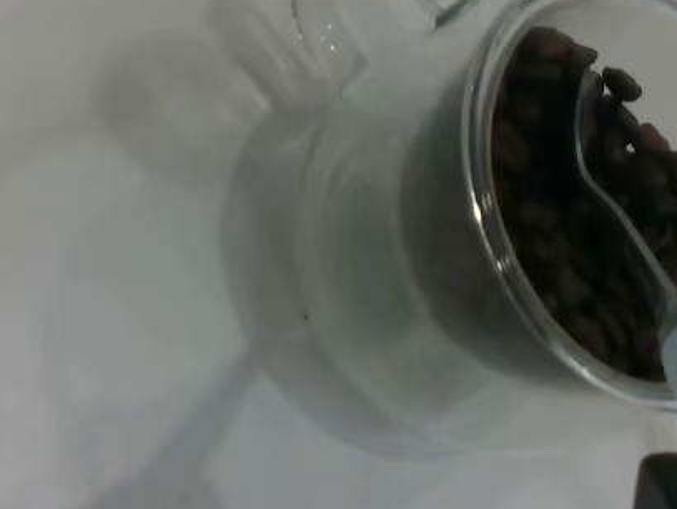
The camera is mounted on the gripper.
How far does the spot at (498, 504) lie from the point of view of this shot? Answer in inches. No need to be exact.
The camera is 10 in from the spot at (498, 504).

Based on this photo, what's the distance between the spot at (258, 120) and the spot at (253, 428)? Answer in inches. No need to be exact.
Just about 3 in.

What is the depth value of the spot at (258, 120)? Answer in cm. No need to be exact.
Close to 25 cm.

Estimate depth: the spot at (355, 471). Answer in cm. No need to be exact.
About 24 cm.

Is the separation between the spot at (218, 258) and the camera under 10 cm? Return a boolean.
False

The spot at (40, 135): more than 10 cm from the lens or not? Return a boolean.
True

